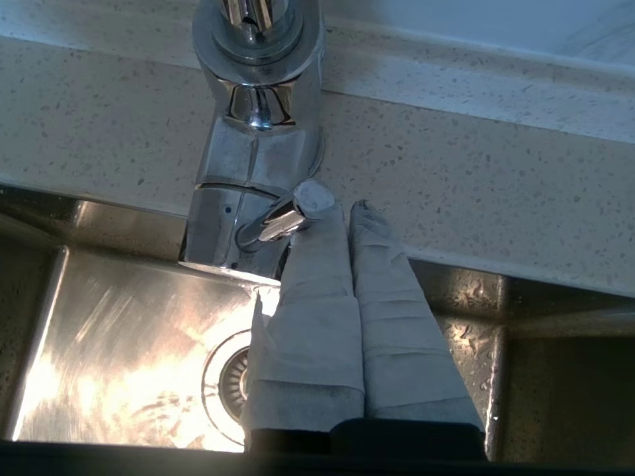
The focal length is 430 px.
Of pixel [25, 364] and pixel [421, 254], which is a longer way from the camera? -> pixel [25, 364]
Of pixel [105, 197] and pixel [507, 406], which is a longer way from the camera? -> pixel [507, 406]
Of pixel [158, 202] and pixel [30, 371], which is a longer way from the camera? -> pixel [30, 371]
